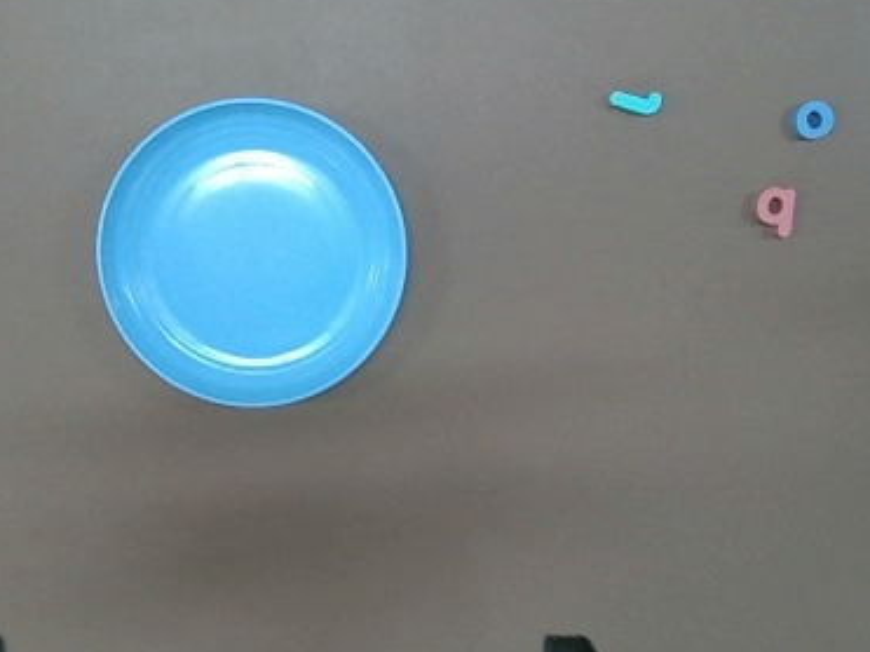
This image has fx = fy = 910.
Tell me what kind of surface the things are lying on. A plain, brownish-grey flat surface.
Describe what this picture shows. A round blue plate sits on a plain brownish-grey surface, with three small colourful letter shapes off to the right.
is the blue plate located at (252, 254) thinner than 11 inches across
(yes/no) yes
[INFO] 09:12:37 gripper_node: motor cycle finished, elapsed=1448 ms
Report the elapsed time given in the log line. The elapsed time was 1448 ms.
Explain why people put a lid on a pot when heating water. A lid traps heat and steam, so the water boils sooner and less energy is wasted.
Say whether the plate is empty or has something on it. It's empty.
